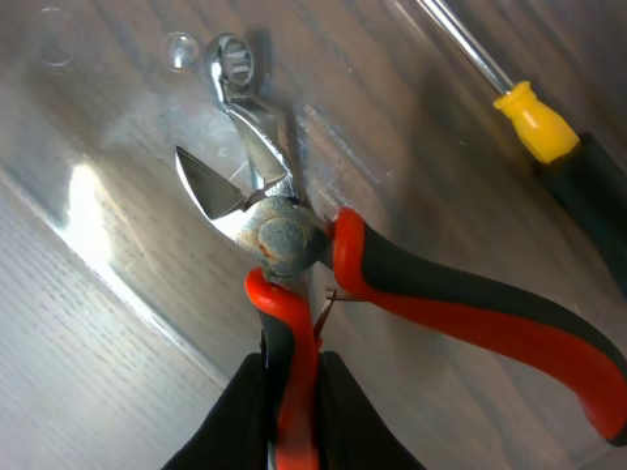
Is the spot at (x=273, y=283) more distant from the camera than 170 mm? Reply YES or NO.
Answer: NO
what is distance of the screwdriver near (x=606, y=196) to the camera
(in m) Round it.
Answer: Its depth is about 0.13 m.
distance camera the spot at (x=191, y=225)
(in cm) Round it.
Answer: Roughly 15 cm.
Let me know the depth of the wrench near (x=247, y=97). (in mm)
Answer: It's roughly 138 mm from the lens.
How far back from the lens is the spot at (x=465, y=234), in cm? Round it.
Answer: 15 cm or so.
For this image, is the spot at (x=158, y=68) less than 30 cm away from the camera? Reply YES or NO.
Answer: YES
